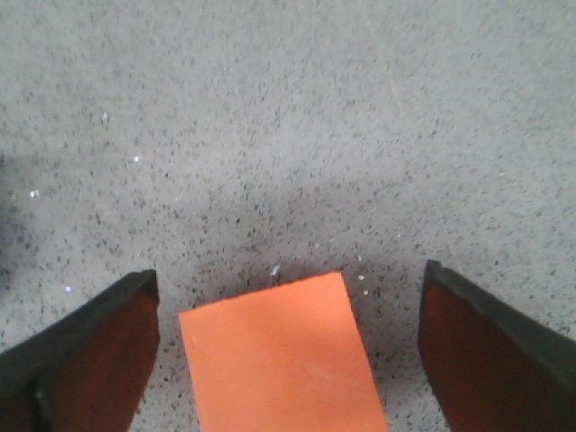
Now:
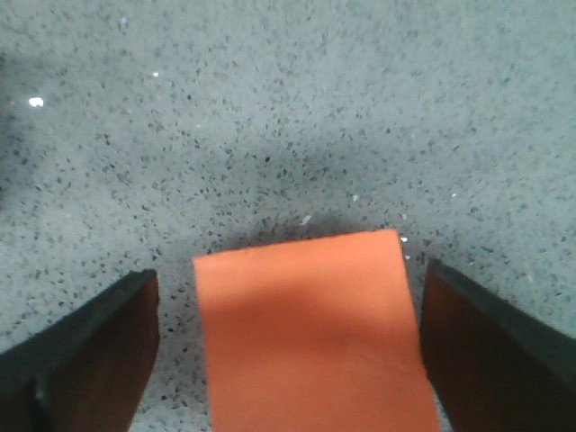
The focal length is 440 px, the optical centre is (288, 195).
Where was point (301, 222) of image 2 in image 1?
[272, 272]
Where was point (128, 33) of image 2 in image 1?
[109, 127]
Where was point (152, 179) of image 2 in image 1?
[140, 249]
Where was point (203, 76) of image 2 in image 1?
[177, 156]
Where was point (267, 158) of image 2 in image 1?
[238, 220]
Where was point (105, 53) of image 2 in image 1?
[91, 146]
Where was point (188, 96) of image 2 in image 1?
[166, 175]
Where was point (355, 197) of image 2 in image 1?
[317, 245]
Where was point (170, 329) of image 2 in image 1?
[166, 379]
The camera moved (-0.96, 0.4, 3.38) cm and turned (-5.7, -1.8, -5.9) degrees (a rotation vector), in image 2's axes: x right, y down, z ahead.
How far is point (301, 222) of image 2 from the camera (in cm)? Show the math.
Match in image 1: (272, 272)
Lens distortion: small
Without the rotation = (272, 272) rotated by (5.7, 1.8, 5.9) degrees = (280, 226)
Shift in x = 280 − 301 = -21 px
Pixels from centre = 280 − 288 = -8 px
Depth = (focal length × move right − pixels from centre × move ahead) / shift = (440 × (-0.96) − (-8) × 3.38) / (-21) = (-422.4 − (-27.04)) / (-21) = -395.36 / (-21) = 18.8 cm
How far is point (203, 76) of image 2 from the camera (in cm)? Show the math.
Match in image 1: (177, 156)
Lens distortion: small
Without the rotation = (177, 156) rotated by (5.7, 1.8, 5.9) degrees = (197, 101)
Shift in y = 101 − 76 = 25 px
Pixels from centre = 101 − 195 = -94 px
Depth = (focal length × move down − pixels from centre × move ahead) / shift = (440 × 0.4 − (-94) × 3.38) / 25 = (176 − (-317.72)) / 25 = 493.72 / 25 = 19.7 cm
